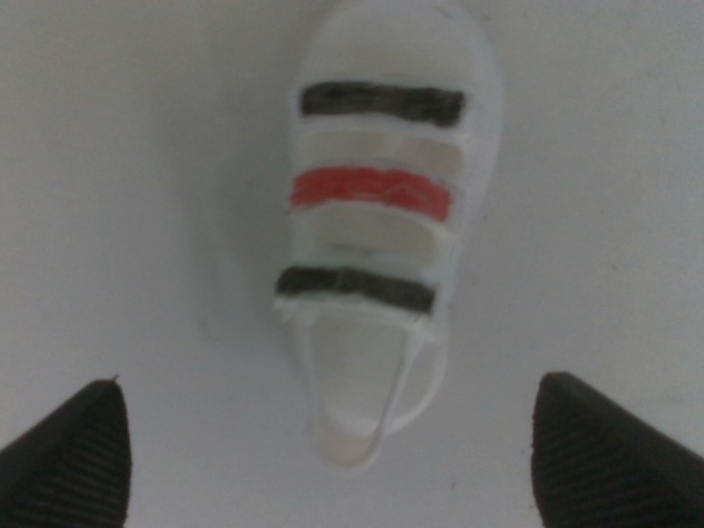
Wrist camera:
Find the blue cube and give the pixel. Not visible.
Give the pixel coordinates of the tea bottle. Not in view.
Check whether the distance from the camera to pixel (x=599, y=490) is below 4.1 centimetres. (Y/N) N.
Point to a shoe. (x=374, y=220)
